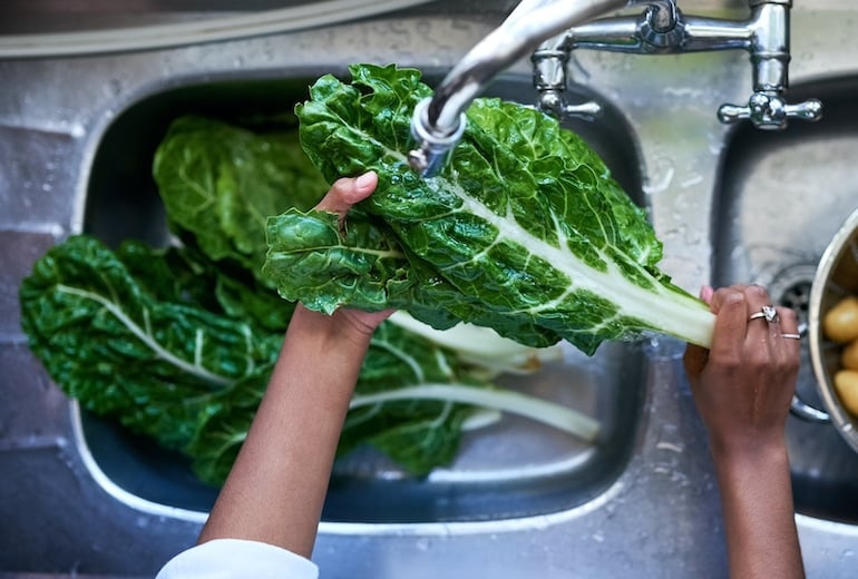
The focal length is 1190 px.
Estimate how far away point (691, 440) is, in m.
0.883
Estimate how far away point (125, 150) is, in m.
0.976
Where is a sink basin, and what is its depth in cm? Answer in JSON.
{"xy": [363, 474], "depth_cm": 98.9}
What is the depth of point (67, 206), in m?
0.944
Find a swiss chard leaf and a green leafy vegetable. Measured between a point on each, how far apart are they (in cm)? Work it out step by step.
Swiss chard leaf: at (474, 225), depth ≈ 69.3 cm
Green leafy vegetable: at (233, 322), depth ≈ 91.0 cm
Difference across the image ≈ 18.6 cm
Depth difference = 91.0 - 69.3 = 21.7 cm
Distance = sqrt(difference across the image^2 + depth difference^2) = sqrt(18.6^2 + 21.7^2) = 28.6 cm
